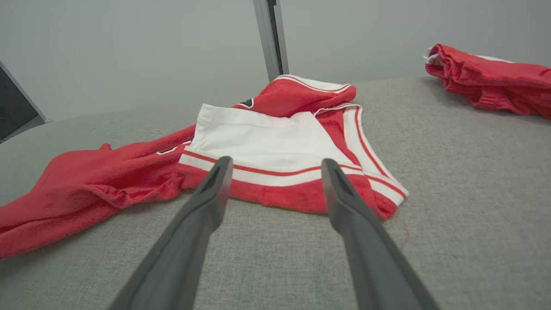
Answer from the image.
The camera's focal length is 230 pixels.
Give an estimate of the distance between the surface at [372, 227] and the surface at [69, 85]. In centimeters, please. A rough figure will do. about 109 centimetres
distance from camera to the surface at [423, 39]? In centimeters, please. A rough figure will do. about 55 centimetres
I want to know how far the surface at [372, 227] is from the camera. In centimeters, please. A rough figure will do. about 7 centimetres
